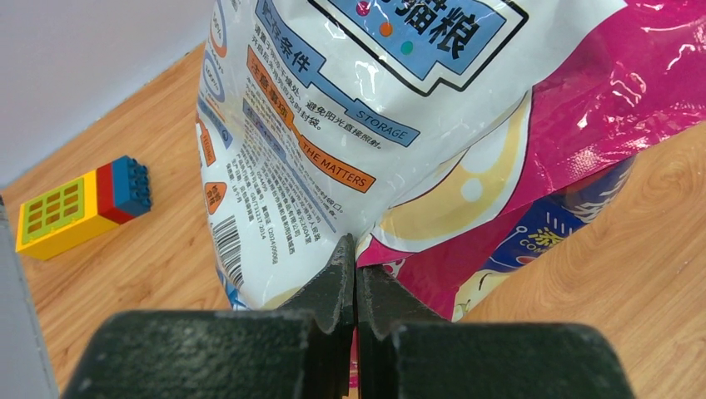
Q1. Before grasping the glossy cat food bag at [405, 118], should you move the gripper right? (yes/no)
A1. Yes.

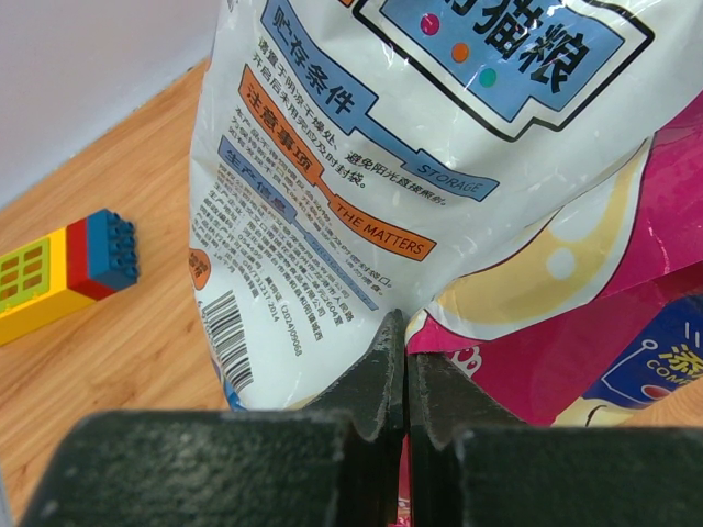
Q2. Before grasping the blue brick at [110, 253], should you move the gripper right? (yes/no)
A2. No.

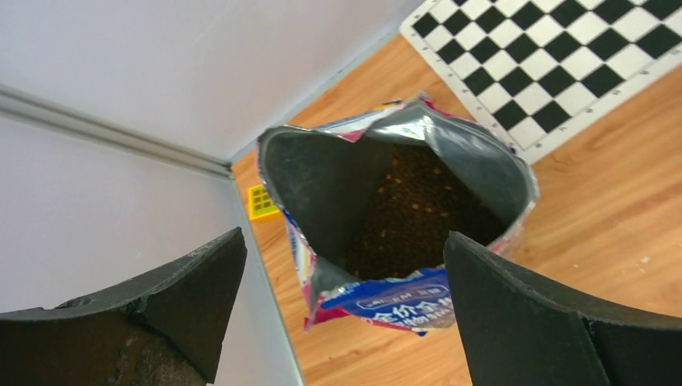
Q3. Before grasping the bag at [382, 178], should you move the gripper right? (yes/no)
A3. Yes.

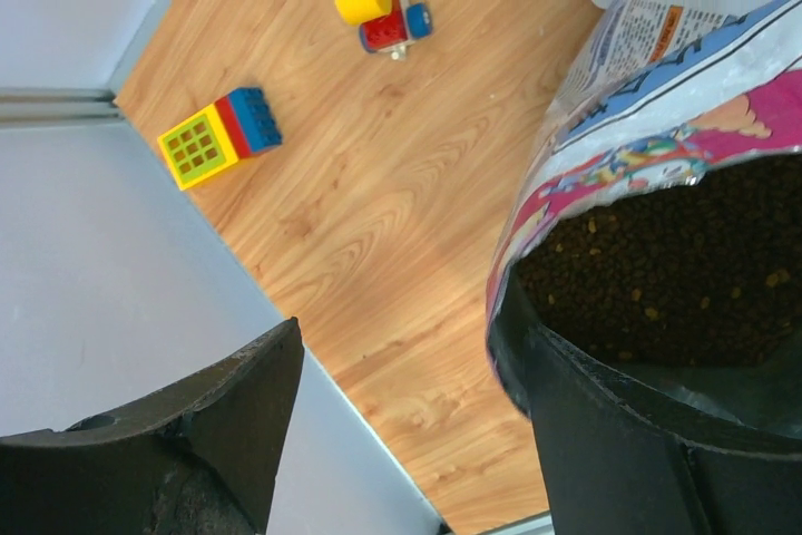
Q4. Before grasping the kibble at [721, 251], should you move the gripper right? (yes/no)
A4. Yes.

